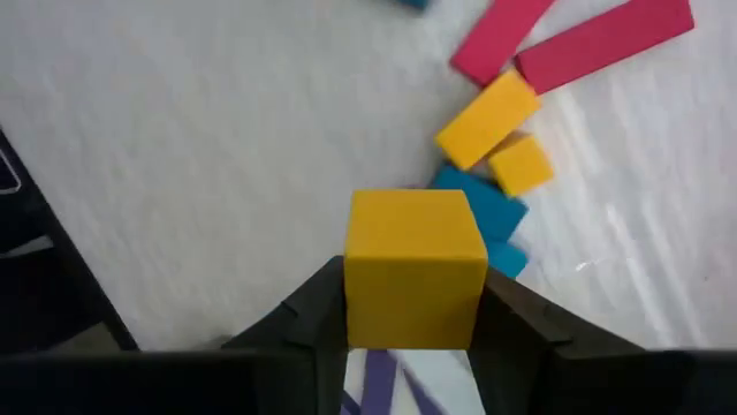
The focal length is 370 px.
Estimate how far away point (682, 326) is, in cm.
26.4
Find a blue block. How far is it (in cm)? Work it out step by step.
Location: (500, 211)
Edge pixels: (435, 178), (514, 230)
Apparent span = sqrt((514 - 435)^2 + (230 - 178)^2) = 95 px
True span ≈ 6.1 cm
Depth = focal length * true span / apparent span = 370 * 6.1 / 95 = 23.8 cm
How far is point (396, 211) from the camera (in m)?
0.095
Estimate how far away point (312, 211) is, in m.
0.297
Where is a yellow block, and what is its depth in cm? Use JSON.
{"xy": [416, 249], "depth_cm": 8.1}
